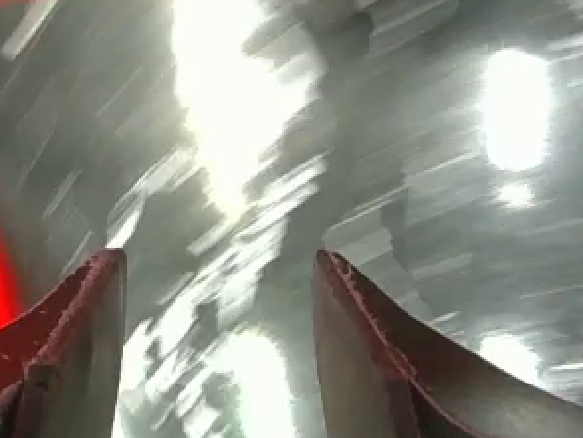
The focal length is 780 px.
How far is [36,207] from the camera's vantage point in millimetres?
245

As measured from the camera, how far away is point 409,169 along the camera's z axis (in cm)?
21.6

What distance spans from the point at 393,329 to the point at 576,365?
0.506 feet

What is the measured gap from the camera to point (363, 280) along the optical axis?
131mm

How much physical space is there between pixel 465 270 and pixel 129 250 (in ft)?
0.339

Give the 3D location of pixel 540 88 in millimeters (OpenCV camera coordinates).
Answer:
(62, -33, 199)

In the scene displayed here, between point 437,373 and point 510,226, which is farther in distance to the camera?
point 510,226

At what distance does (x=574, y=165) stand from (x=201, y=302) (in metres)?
0.120

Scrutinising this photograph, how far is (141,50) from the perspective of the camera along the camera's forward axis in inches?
8.30

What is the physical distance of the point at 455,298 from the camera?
0.773 ft

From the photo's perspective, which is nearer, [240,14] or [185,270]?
[240,14]

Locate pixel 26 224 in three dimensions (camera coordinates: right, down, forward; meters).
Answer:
(-0.087, 0.002, 0.250)

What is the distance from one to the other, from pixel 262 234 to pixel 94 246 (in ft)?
0.188

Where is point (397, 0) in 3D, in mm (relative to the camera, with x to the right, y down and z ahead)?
(26, -54, 192)

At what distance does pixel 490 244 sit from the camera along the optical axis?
0.736ft

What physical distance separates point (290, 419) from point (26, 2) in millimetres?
163

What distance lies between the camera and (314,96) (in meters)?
0.209

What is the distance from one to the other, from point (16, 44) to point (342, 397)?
0.149m

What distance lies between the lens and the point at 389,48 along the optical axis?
19.9 cm

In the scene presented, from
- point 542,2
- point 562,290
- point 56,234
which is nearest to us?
point 542,2

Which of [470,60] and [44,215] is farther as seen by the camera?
[44,215]

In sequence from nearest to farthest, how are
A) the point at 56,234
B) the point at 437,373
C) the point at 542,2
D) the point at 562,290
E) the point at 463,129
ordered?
the point at 437,373 → the point at 542,2 → the point at 463,129 → the point at 562,290 → the point at 56,234

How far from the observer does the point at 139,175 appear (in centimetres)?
23.2
